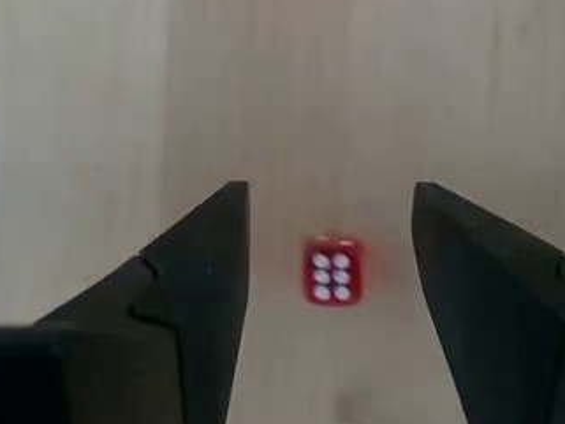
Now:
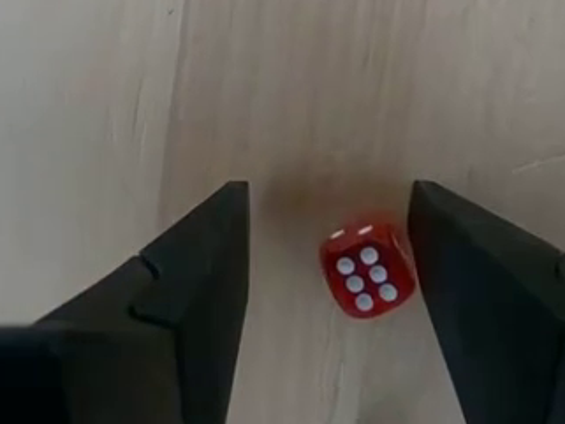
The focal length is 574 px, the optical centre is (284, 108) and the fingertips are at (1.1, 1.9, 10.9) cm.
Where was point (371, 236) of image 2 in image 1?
[339, 244]
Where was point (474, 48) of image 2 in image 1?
[385, 97]
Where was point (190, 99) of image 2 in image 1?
[178, 154]
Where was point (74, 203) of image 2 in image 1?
[93, 247]
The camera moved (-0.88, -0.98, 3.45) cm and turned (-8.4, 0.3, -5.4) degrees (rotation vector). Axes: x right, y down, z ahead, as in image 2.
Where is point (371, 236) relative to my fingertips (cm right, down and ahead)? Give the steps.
Match in image 1: (339, 244)
Lens distortion: small
Without the rotation = (339, 244) rotated by (8.4, -0.3, 5.4) degrees = (326, 162)
Shift in y = 162 - 236 = -74 px
Pixels from centre = 162 - 108 = 54 px
Depth = (focal length · move down - pixels from centre · move ahead) / shift = (574 · (-0.98) - 54 · 3.45) / (-74) = (-562.52 - 186.3) / (-74) = -748.82 / (-74) = 10.1 cm
Right of the camera = (x - centre x) · depth / focal length = (371 - 284) · 10.1 / 574 = 1.5 cm
Down from the camera = (y - centre y) · depth / focal length = (236 - 108) · 10.1 / 574 = 2.3 cm
From the fingertips = (right, down, depth) - fingertips = (1.5, 2.3, 10.1) - (1.1, 1.9, 10.9) = (0.4, 0.4, -0.8) cm
Between the fingers? yes
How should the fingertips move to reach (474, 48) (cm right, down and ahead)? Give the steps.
Match in image 1: (385, 97)
Lens distortion: small
Without the rotation = (385, 97) rotated by (8.4, -0.3, 5.4) degrees = (388, 22)
Shift in x = 388 - 474 = -86 px
Pixels from centre = 388 - 284 = 104 px
Depth = (focal length · move right - pixels from centre · move ahead) / shift = (574 · (-0.88) - 104 · 3.45) / (-86) = (-505.12 - 358.8) / (-86) = -863.92 / (-86) = 10.0 cm
Right of the camera = (x - centre x) · depth / focal length = (474 - 284) · 10.0 / 574 = 3.3 cm
Down from the camera = (y - centre y) · depth / focal length = (48 - 108) · 10.0 / 574 = -1.0 cm
From the fingertips = (right, down, depth) - fingertips = (3.3, -1.0, 10.0) - (1.1, 1.9, 10.9) = (2.2, -2.9, -0.9) cm
Between the fingers? no
